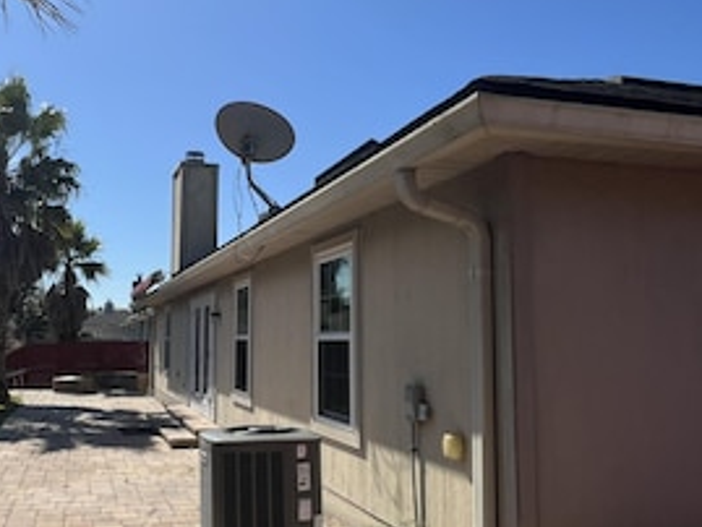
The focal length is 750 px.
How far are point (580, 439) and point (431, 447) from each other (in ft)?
3.47

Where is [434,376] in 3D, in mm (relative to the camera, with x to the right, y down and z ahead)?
(496, 732, 4887)

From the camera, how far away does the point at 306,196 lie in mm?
5710

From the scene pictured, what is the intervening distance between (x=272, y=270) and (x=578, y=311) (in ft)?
15.9

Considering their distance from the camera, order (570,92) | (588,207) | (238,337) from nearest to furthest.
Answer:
(570,92), (588,207), (238,337)

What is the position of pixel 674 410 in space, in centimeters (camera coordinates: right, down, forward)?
(173, 82, 438)

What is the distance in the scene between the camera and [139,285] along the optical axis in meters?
19.9

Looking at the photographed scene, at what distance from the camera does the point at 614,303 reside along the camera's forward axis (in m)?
4.30

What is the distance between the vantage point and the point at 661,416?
4348 mm

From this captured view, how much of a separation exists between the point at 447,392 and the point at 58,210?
17.5 m

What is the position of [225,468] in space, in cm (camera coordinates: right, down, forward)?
(-80, 127, 455)

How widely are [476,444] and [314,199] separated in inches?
81.8

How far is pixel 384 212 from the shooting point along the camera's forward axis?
5.62 m

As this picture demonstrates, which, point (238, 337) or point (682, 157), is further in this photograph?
point (238, 337)

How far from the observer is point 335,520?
650 cm

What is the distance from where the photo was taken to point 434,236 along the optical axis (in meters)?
4.91

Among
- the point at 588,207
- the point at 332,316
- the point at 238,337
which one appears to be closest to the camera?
the point at 588,207

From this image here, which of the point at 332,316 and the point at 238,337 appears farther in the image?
the point at 238,337

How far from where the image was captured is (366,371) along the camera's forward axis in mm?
5945

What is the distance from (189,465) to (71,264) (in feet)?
76.3

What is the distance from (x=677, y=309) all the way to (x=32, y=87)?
19209mm

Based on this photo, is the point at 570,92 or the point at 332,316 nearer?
the point at 570,92

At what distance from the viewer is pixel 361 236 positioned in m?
6.02
